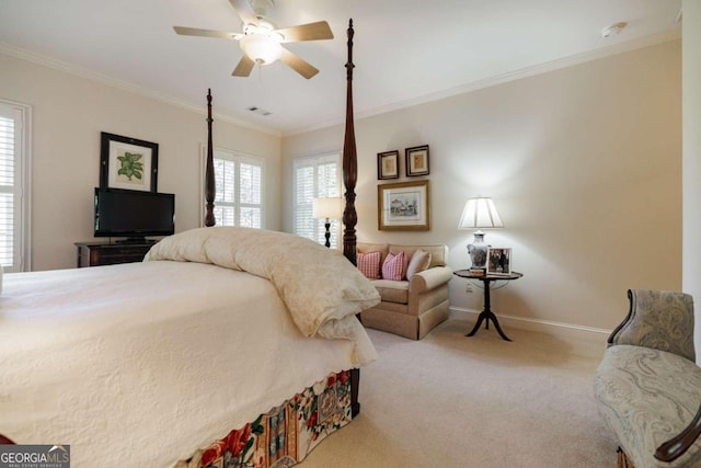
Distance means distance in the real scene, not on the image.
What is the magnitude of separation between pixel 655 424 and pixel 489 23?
2798 mm

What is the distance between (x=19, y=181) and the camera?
2.85 m

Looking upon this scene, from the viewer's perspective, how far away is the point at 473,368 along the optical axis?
2398 millimetres

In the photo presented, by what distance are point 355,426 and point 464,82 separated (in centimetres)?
362

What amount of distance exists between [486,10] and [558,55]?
3.85 ft

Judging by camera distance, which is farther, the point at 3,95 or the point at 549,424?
the point at 3,95

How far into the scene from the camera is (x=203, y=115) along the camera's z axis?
422 cm

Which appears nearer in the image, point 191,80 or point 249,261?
point 249,261

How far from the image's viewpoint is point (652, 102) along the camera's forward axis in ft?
8.79

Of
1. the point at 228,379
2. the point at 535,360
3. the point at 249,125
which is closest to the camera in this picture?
the point at 228,379

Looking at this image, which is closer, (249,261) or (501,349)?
(249,261)

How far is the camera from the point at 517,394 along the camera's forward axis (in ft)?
6.63

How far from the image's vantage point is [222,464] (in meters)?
1.11

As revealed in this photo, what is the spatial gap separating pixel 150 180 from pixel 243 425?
362 cm

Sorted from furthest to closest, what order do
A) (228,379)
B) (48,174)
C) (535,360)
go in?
(48,174)
(535,360)
(228,379)

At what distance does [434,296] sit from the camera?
3334 mm

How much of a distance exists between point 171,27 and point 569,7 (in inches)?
126

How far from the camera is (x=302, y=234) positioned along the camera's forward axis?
5188 millimetres

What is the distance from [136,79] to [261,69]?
146cm

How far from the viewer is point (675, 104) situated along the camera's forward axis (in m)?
2.59

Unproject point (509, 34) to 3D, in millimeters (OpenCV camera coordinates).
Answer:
(1395, -1745, 2639)

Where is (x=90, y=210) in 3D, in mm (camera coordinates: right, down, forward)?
(-2834, -251, 3285)

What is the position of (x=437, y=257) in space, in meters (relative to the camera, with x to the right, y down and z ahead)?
(1.04, 0.28, 3.61)
